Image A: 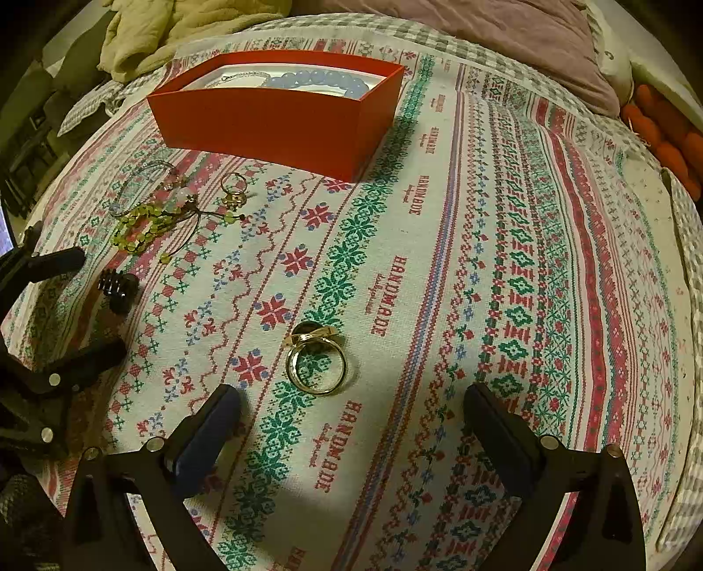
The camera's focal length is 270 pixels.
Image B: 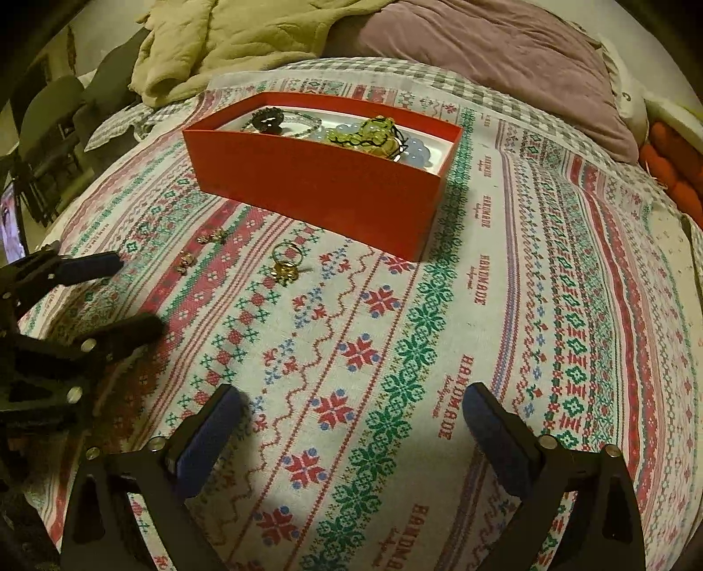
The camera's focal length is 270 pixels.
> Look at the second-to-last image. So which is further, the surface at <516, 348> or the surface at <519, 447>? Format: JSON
{"value": "surface at <516, 348>"}
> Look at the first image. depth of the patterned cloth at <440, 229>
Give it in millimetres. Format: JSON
{"value_mm": 137}
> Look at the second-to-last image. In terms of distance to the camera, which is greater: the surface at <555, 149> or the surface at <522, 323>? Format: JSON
{"value": "surface at <555, 149>"}
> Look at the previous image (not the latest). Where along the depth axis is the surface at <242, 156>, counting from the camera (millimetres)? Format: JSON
{"value_mm": 158}
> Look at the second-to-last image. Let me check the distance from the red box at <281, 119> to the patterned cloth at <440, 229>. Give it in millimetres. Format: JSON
{"value_mm": 109}
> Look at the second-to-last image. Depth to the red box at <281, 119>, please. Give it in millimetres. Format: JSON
{"value_mm": 121}
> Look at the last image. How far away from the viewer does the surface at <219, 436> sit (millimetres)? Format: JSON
{"value_mm": 82}
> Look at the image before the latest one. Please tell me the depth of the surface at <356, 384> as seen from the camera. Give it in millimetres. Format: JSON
{"value_mm": 108}
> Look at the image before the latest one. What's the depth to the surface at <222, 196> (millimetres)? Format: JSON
{"value_mm": 143}
